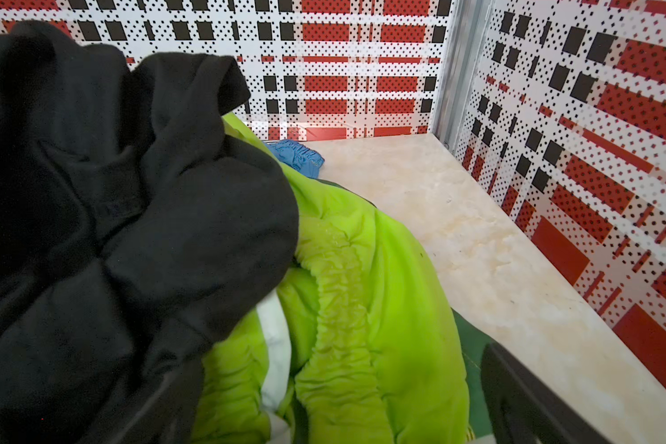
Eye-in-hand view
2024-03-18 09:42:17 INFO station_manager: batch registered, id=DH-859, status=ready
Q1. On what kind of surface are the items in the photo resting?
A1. The items are resting on a pale beige surface with a faintly mottled pattern.

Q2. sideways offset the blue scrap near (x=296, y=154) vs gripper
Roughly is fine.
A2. 57 mm to the left

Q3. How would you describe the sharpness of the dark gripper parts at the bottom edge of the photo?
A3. The dark gripper parts at the bottom edge appear blurred and out of focus.

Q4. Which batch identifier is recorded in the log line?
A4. The batch identifier recorded in the log line is DH-859.

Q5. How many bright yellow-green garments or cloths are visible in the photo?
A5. One.

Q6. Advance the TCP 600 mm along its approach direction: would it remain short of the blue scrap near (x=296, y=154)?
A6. no

